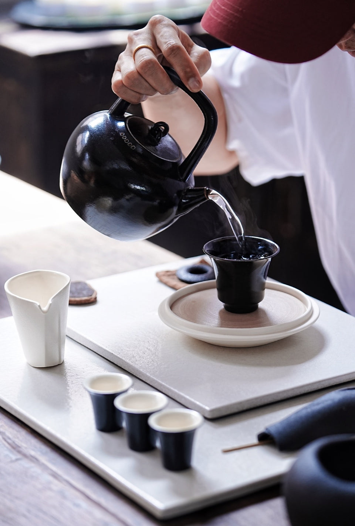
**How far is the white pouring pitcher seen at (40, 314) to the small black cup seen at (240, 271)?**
Approximately 20.4 cm.

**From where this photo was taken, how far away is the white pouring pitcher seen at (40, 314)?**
Approximately 99.6 cm.

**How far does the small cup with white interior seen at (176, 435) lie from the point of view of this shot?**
Approximately 83.5 cm.

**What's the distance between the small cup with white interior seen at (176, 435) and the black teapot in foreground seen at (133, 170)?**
Approximately 27.5 cm.

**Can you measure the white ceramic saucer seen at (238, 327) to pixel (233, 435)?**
Approximately 16.8 cm.

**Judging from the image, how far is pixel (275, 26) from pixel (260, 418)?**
Approximately 40.2 cm.

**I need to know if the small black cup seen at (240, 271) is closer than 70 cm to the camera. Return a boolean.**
False

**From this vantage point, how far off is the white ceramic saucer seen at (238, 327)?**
Approximately 104.9 cm.

